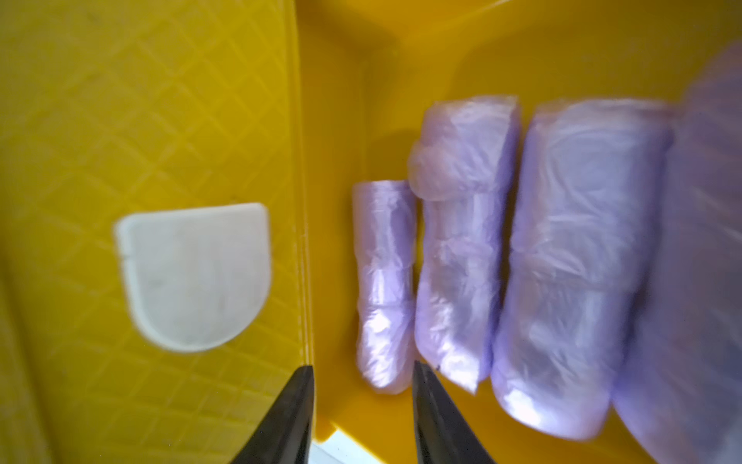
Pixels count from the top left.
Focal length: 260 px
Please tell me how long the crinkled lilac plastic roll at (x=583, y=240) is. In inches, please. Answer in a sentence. From one end to the other, the crinkled lilac plastic roll at (x=583, y=240) is roughly 4.0 inches.
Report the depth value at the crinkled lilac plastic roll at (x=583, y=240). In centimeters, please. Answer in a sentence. The depth of the crinkled lilac plastic roll at (x=583, y=240) is 7.6 centimeters.
